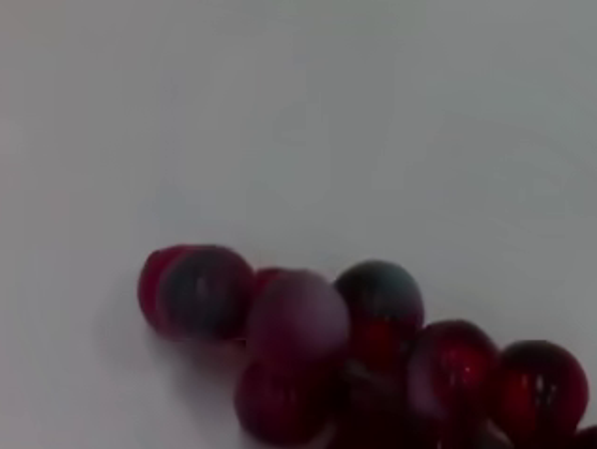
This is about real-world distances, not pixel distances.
<question>The spot at pixel (417,151) and the spot at pixel (168,205): distance?</question>
<answer>Roughly 6.1 centimetres</answer>
<question>What's the camera's distance to the spot at pixel (168,205)?</question>
<answer>Roughly 26.1 centimetres</answer>
<question>Looking at this photo, what's the depth of the spot at pixel (575,179)?</question>
<answer>Roughly 26.9 centimetres</answer>
<question>Tell me how far into the scene the spot at pixel (15,222) sits, measured from the camera.</question>
<answer>Roughly 25.8 centimetres</answer>
<question>Camera distance of the spot at pixel (342,258)?</question>
<answer>Roughly 25.8 centimetres</answer>
<question>I want to know how far the spot at pixel (275,76) is from the camera.</question>
<answer>Roughly 27.7 centimetres</answer>
<question>10 centimetres: is the spot at pixel (205,147) farther than that from the camera?</question>
<answer>Yes</answer>
<question>Give me the range from the camera to the spot at pixel (417,151).</question>
<answer>Roughly 27.0 centimetres</answer>
